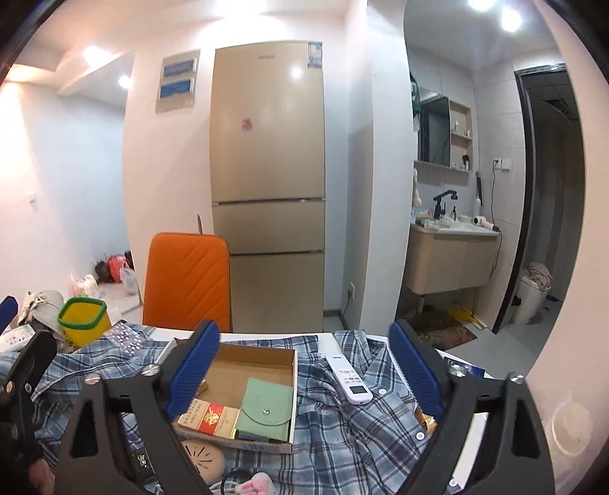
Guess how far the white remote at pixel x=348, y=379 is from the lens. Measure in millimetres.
approximately 338 millimetres
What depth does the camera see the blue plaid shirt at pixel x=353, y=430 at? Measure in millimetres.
approximately 261 millimetres
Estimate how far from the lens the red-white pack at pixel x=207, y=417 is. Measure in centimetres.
approximately 25.4 centimetres
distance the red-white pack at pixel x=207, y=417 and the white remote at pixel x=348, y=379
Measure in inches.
approximately 9.0 inches
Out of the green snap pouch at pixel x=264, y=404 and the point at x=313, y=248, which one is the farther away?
the point at x=313, y=248
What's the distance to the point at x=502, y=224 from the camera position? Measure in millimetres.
approximately 1340 millimetres
